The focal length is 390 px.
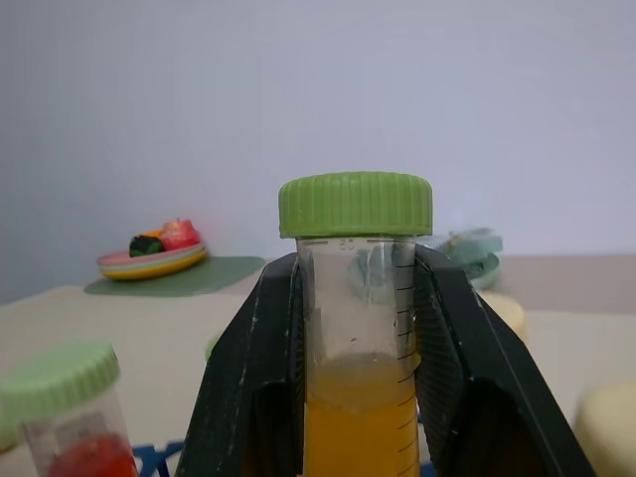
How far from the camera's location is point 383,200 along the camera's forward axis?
0.078m

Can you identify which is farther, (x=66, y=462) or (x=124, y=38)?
(x=124, y=38)

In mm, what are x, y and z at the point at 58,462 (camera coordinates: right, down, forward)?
(-90, 80, 136)

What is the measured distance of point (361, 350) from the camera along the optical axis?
0.081 m

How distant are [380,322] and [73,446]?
0.127 meters

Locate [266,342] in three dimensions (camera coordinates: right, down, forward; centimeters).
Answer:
(-0.8, 1.7, 6.5)

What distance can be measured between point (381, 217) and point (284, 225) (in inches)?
0.87

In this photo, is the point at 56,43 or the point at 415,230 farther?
the point at 56,43

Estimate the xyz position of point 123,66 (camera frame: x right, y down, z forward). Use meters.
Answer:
(-0.384, -0.347, 0.786)

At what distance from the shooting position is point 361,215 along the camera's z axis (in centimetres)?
7.8

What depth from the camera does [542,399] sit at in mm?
59

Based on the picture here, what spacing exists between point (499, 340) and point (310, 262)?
0.128 ft

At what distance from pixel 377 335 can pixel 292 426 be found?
0.090 ft

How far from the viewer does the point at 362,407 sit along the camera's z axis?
0.083 metres

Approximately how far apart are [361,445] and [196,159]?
762 millimetres

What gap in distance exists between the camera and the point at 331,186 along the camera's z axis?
0.079 metres

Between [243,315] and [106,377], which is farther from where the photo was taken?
[106,377]

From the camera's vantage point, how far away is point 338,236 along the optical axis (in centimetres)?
8.0

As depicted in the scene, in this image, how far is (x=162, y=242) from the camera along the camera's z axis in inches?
30.20

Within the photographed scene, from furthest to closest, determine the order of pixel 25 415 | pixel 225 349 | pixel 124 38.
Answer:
1. pixel 124 38
2. pixel 25 415
3. pixel 225 349

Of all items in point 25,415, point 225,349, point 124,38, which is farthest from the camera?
point 124,38

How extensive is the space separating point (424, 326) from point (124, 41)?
0.901 meters

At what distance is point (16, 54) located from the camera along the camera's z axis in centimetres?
86.8
